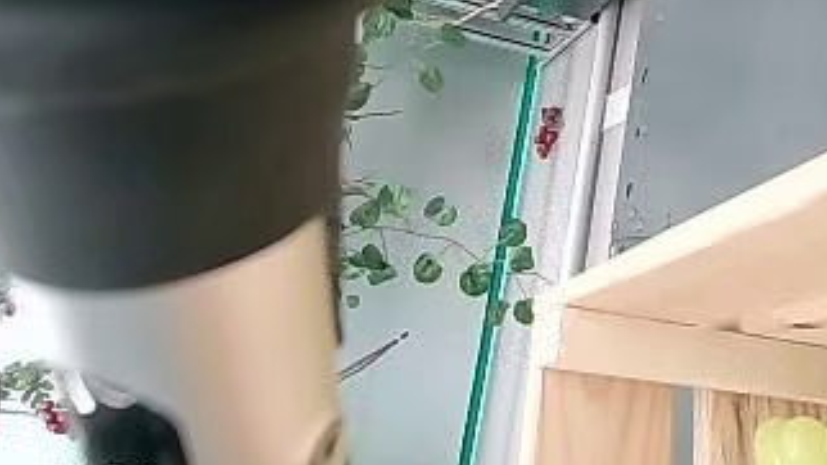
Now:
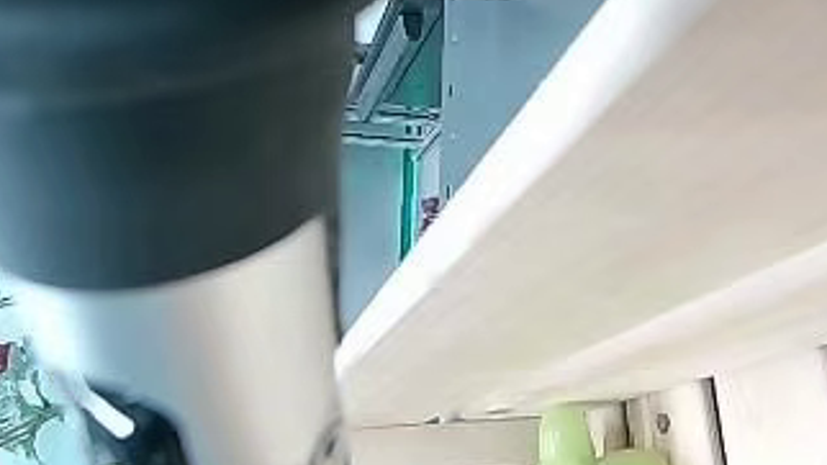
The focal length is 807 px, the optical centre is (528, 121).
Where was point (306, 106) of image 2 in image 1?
on the gripper
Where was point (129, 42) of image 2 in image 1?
on the gripper
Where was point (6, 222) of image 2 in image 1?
on the gripper
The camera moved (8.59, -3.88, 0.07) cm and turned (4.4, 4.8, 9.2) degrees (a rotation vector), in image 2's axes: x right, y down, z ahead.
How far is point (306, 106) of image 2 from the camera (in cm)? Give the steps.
Same point in image 1: it moves with the camera, so can't triangulate
Estimated depth ≈ 6.0 cm
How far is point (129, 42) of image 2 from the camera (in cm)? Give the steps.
Same point in image 1: it moves with the camera, so can't triangulate
Estimated depth ≈ 5.1 cm
